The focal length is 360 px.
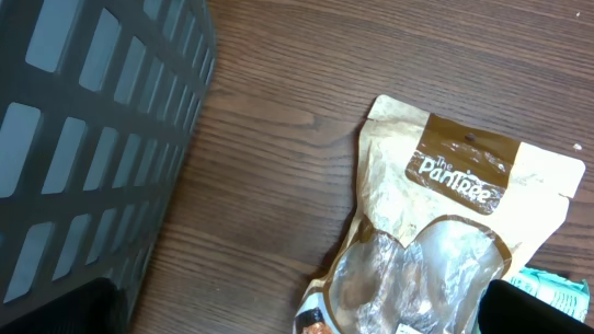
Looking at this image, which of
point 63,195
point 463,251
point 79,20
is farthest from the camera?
point 463,251

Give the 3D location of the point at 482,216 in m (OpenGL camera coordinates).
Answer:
(0.144, -0.038, -0.275)

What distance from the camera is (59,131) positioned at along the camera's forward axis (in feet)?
0.413

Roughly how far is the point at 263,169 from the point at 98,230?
0.492 feet

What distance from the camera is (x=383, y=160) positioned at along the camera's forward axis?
27.9 cm

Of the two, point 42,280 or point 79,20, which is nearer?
point 79,20

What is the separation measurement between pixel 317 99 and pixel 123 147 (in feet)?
0.569

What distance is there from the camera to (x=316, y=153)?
30.6 centimetres

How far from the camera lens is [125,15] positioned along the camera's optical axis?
0.144 metres

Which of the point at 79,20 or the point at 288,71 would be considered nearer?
the point at 79,20

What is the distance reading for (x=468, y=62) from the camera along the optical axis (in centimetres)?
30.6

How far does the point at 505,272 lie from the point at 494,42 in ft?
0.626

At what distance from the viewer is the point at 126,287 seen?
25.3cm

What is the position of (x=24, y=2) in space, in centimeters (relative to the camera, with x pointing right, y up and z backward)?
(-7.4, 4.4, -9.5)

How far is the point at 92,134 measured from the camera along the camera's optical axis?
0.485ft

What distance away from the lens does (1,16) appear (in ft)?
0.295

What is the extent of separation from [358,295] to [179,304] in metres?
0.155

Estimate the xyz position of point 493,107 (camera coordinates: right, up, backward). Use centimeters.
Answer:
(16.7, 5.0, -30.3)

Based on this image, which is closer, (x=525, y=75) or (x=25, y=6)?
(x=25, y=6)

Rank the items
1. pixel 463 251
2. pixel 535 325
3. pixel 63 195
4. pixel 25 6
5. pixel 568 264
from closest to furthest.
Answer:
1. pixel 535 325
2. pixel 25 6
3. pixel 63 195
4. pixel 463 251
5. pixel 568 264

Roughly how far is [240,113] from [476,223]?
0.211m

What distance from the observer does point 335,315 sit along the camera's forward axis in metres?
0.270

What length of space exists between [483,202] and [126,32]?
0.264 meters
